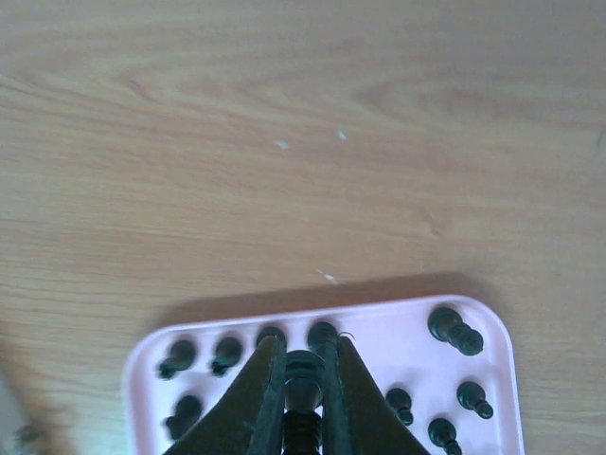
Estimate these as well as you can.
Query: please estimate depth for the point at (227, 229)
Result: 22.2 cm
